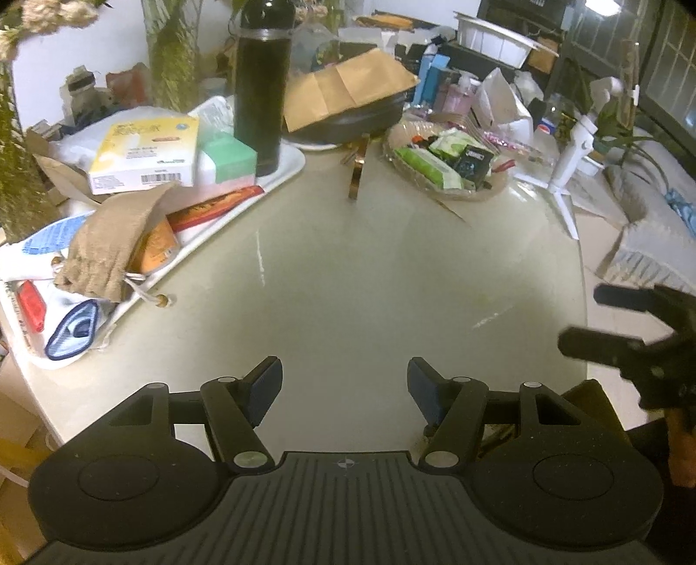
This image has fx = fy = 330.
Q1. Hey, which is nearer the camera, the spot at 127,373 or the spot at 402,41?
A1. spot at 127,373

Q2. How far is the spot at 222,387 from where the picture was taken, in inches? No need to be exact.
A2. 4

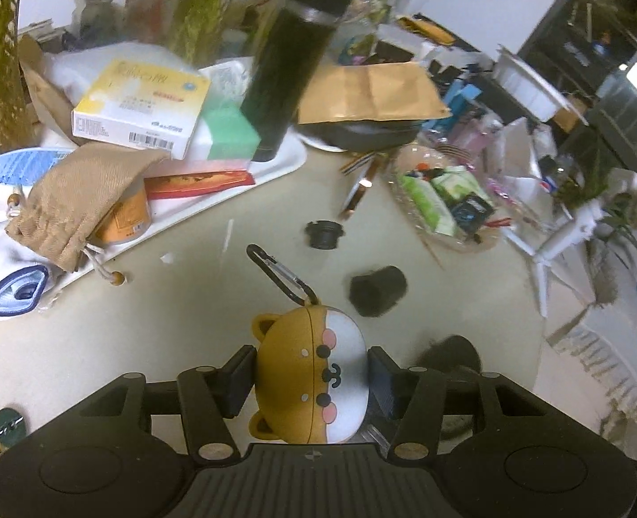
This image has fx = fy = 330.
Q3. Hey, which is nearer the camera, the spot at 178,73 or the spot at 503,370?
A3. spot at 178,73

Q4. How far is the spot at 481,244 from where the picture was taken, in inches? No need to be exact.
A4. 19

